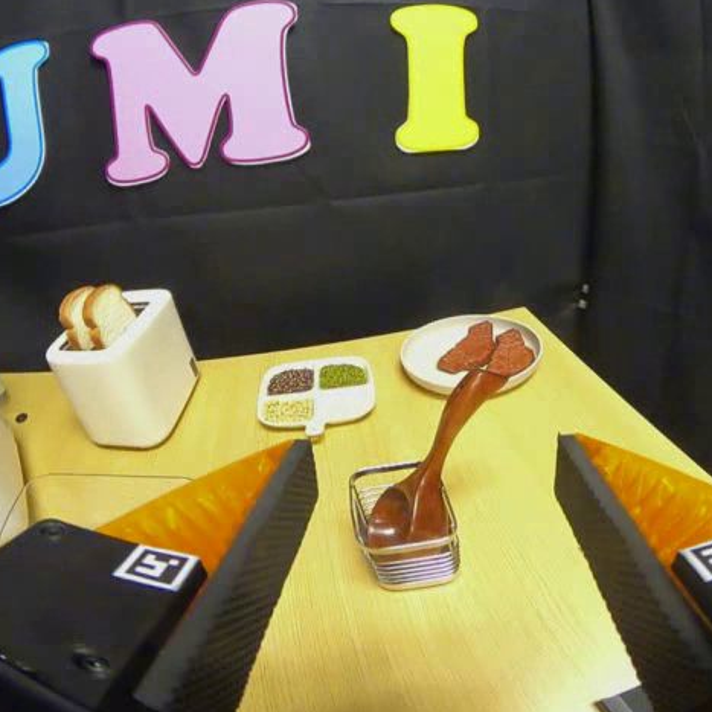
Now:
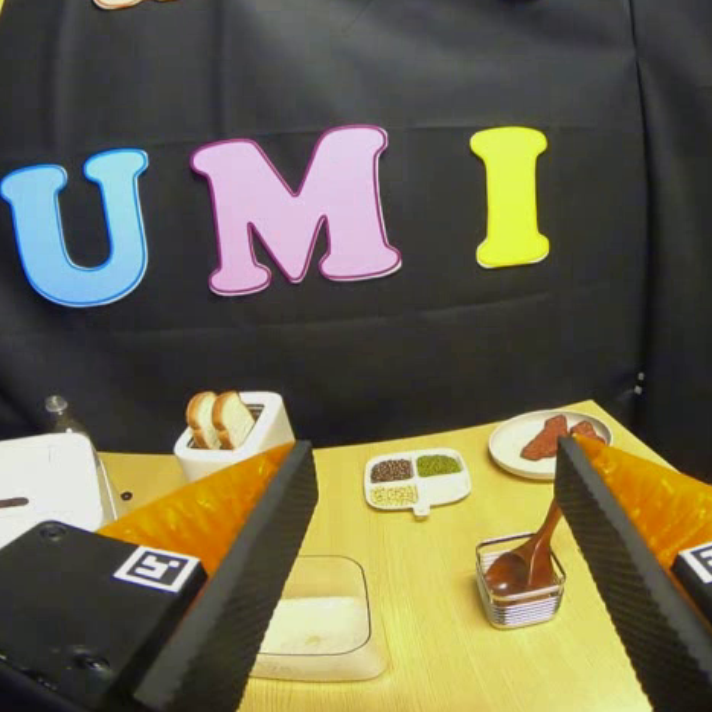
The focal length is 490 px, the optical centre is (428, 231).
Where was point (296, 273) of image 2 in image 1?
[196, 158]
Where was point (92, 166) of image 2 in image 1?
out of view
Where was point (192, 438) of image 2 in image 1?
[67, 340]
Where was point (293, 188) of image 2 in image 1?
[194, 66]
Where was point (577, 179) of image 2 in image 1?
[511, 62]
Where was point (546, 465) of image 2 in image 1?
[462, 382]
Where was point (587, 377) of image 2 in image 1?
[520, 283]
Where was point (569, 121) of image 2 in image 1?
[504, 3]
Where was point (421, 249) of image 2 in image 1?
[333, 129]
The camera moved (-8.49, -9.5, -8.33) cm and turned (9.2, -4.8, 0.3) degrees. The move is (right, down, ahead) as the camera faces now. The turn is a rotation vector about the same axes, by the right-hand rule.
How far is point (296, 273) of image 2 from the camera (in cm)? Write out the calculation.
Match in image 1: (196, 158)
Lens distortion: too large to triangulate
Depth by eye ≈ 87.0 cm
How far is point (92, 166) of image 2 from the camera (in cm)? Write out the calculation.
Match in image 1: out of view, so can't triangulate
Depth by eye ≈ 73.6 cm
